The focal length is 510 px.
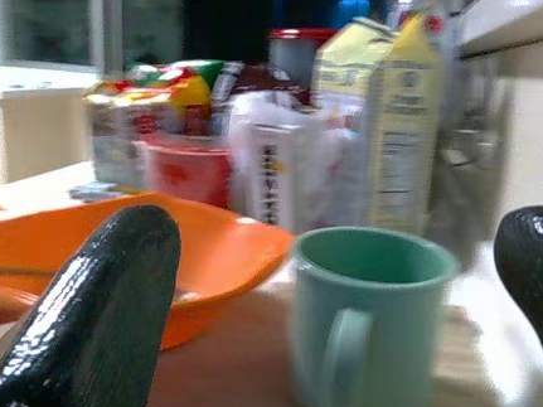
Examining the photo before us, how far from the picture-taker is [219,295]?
254 mm

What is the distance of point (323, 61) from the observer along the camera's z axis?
54.3cm

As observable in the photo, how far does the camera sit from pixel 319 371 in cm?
23.6

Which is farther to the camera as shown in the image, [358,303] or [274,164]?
[274,164]

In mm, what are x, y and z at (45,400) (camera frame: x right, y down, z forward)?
(-25, 22, 57)

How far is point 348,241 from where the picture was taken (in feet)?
0.947

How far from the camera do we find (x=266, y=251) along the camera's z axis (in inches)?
13.29

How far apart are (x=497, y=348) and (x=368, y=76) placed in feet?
0.836

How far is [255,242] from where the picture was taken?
355mm

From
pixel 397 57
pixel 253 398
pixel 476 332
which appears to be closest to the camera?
pixel 253 398

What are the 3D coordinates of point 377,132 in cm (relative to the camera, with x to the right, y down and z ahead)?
(9.8, -6.5, 46.3)

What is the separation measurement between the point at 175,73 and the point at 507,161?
424 mm

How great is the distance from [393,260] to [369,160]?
20.1 cm

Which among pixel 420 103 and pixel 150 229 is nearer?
pixel 150 229

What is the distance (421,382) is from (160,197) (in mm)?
251

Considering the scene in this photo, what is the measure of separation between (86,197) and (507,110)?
1.508ft

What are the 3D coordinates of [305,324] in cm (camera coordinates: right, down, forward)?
(1.6, 5.7, 24.2)

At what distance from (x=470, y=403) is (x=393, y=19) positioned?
0.393 metres

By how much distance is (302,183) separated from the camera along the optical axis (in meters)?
0.476

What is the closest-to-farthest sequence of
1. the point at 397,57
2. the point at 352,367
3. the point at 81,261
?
1. the point at 81,261
2. the point at 352,367
3. the point at 397,57

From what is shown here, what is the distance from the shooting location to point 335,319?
22.2 cm

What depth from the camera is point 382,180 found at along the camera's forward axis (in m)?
0.478

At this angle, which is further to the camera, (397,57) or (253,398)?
(397,57)
